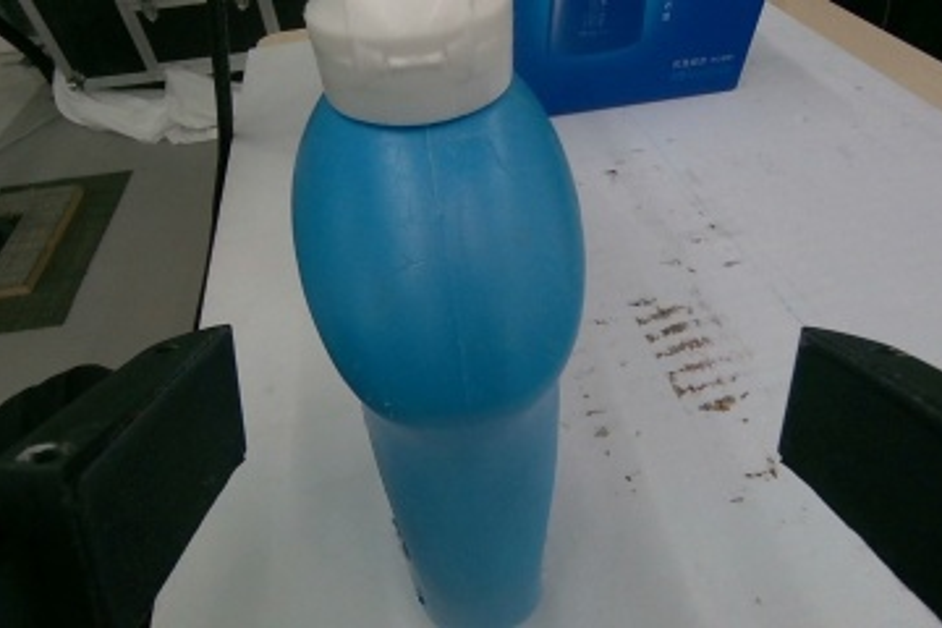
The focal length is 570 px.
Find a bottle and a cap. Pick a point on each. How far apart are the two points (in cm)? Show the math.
Bottle: at (435, 218), depth ≈ 8.5 cm
Cap: at (414, 56), depth ≈ 8.1 cm
Offset in the image plane ≈ 2.3 cm
Depth offset = 8.5 − 8.1 = 0.4 cm
Total distance = √(offset in the image plane² + depth offset²) = √(2.3² + 0.4²) = 2.3 cm
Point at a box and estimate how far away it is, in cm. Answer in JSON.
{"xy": [610, 53], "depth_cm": 39.4}
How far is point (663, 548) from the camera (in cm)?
20.9
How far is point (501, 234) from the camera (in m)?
0.086
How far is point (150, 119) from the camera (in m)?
1.698
